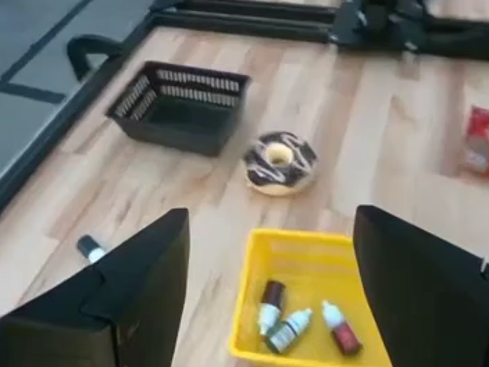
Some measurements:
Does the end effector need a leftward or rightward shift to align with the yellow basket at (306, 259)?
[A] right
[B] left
A
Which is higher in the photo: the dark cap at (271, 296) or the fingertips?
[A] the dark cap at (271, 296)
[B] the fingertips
B
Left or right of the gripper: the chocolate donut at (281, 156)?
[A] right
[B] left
A
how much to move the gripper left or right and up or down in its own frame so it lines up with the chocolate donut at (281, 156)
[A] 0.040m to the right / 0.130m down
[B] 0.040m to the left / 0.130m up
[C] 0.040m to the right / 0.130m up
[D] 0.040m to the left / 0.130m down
A
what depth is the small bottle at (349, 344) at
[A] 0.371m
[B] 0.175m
A
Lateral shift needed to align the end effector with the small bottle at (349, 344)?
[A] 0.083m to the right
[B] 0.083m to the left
A
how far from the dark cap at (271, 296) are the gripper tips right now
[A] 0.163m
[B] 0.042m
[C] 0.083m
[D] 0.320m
D
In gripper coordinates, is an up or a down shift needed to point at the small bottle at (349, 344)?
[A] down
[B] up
A
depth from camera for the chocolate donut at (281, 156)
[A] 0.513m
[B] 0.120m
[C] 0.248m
A
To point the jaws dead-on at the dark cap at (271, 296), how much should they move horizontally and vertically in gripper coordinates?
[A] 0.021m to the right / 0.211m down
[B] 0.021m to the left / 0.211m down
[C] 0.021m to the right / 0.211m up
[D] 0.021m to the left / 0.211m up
A
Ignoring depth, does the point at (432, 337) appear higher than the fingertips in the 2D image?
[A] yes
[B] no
B
